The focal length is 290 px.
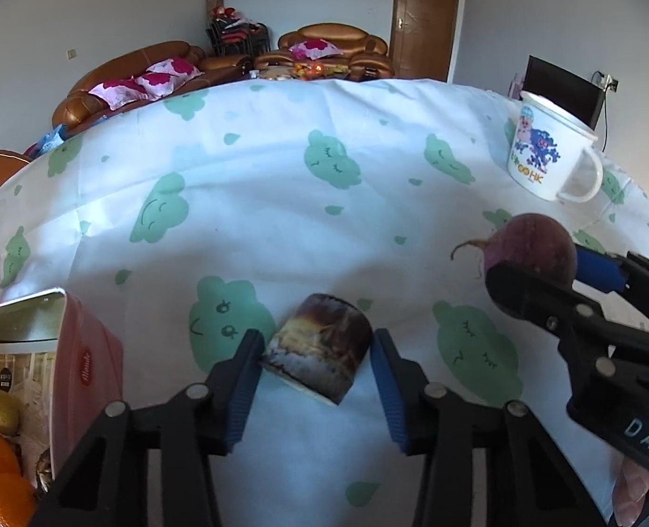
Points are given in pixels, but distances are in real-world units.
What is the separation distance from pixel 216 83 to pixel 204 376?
9.276 feet

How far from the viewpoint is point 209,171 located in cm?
21.2

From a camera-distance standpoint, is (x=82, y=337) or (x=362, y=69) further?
(x=362, y=69)

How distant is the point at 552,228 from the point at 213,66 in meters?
3.434

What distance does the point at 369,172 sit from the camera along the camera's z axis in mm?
236

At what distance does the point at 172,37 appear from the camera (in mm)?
2200

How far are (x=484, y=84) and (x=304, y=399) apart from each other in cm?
358.4

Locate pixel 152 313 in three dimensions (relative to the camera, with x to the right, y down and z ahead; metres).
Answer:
(-0.096, 0.028, 0.138)

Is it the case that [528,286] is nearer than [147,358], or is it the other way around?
[528,286]

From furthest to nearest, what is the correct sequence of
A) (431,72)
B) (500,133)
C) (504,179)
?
(431,72) > (500,133) > (504,179)

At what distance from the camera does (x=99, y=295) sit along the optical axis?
142 mm

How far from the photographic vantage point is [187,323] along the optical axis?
0.445ft

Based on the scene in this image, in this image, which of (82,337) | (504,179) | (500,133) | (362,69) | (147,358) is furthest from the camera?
(362,69)

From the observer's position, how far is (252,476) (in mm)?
90

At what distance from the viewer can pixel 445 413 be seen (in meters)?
0.067

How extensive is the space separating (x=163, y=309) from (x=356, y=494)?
13.4cm

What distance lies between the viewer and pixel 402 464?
9.5 cm

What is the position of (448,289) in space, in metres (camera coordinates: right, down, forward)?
(0.073, 0.015, 0.157)

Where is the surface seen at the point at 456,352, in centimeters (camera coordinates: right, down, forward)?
(6.8, 4.5, 13.1)

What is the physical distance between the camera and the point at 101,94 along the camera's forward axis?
1.376m

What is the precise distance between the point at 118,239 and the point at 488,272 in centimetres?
23.7

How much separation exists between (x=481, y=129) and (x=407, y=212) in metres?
0.194

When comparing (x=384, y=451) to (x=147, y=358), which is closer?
(x=384, y=451)
